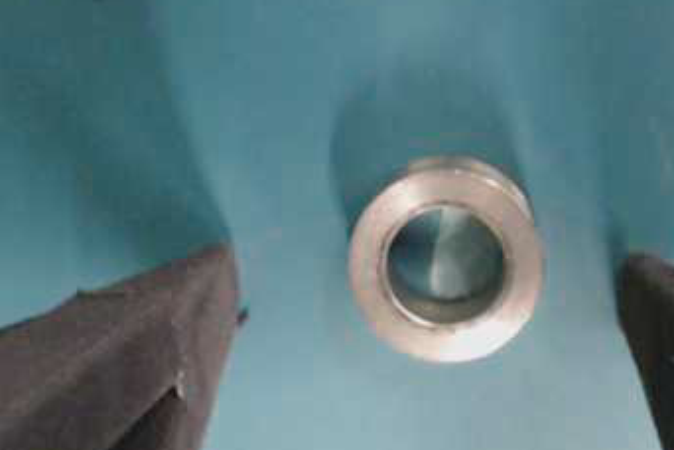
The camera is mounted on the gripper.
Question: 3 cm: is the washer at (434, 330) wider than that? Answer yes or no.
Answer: no

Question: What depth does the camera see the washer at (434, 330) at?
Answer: The washer at (434, 330) sits about 12.8 cm away.

